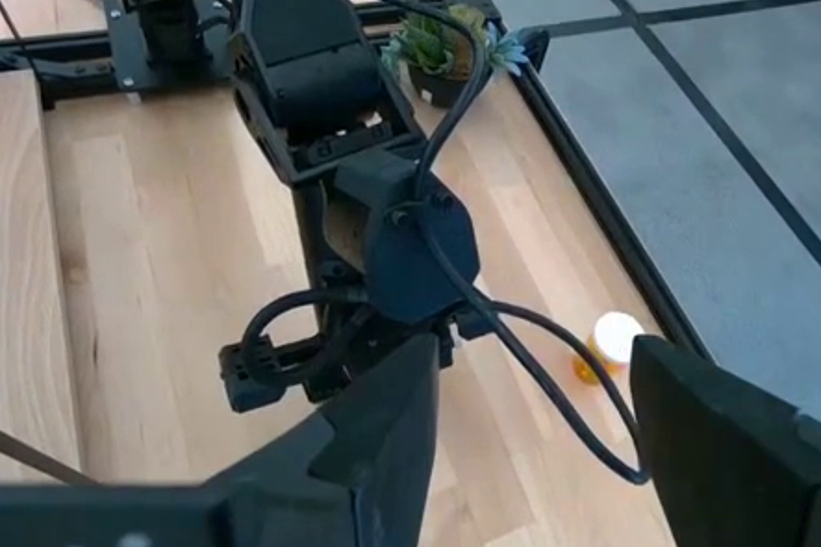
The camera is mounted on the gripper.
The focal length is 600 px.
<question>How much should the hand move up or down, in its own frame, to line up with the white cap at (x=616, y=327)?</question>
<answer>down by 172 mm</answer>
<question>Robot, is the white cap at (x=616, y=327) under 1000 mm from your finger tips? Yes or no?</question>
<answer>yes</answer>
